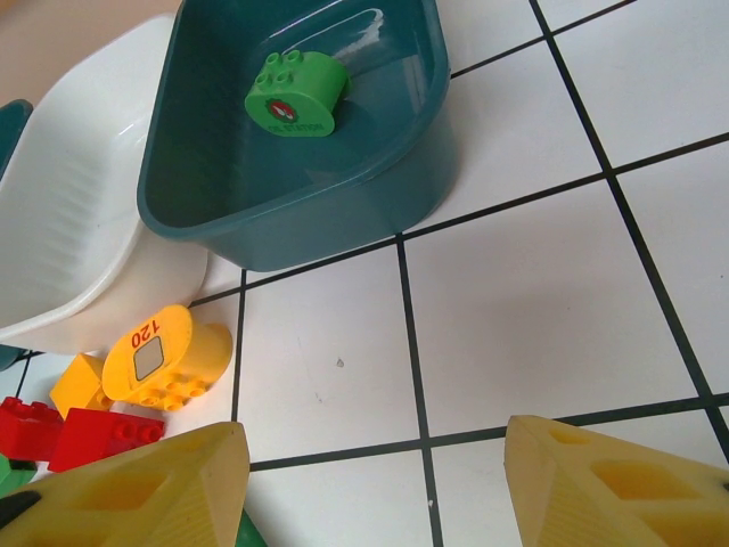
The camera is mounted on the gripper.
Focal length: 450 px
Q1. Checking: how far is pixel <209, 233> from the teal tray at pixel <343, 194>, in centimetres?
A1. Approx. 6.1 cm.

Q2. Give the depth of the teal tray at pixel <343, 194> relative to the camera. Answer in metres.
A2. Approx. 0.180 m.

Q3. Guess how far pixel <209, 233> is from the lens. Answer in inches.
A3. Approx. 7.6 in.

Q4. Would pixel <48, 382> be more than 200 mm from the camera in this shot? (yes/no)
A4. Yes.

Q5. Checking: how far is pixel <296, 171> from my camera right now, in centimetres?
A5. Approx. 28.1 cm.

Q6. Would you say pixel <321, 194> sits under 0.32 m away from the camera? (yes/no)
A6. Yes.

